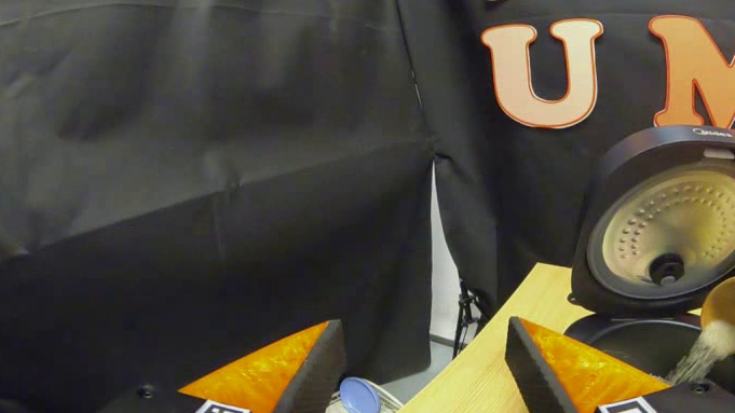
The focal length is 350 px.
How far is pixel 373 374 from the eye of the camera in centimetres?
124.2

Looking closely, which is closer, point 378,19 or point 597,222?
point 597,222

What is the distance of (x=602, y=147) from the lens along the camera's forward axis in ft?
2.243

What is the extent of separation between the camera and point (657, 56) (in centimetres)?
48.9

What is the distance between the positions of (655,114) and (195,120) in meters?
0.935

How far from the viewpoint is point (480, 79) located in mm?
933

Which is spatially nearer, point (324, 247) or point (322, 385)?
point (322, 385)

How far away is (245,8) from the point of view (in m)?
0.567

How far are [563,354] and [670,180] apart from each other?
0.236 m

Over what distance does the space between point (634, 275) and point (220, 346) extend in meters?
0.705

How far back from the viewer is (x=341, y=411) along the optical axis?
1169mm

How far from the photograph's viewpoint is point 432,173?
3.681 feet

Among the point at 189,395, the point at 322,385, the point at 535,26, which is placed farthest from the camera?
the point at 535,26

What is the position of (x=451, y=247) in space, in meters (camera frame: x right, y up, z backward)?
(0.301, -0.171, -1.213)

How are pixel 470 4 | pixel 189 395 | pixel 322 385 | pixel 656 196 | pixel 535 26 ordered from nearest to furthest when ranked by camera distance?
pixel 189 395 < pixel 322 385 < pixel 656 196 < pixel 535 26 < pixel 470 4

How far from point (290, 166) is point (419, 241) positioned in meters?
0.626

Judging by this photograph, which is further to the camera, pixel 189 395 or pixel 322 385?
pixel 322 385

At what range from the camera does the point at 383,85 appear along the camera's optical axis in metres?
0.918

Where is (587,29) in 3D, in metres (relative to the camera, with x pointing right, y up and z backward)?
(0.516, 0.485, -0.601)

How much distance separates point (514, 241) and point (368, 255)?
0.506 meters

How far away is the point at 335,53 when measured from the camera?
77.4 cm

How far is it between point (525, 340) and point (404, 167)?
2.852ft

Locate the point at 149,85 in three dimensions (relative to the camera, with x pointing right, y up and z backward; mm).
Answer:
(-364, 211, -448)
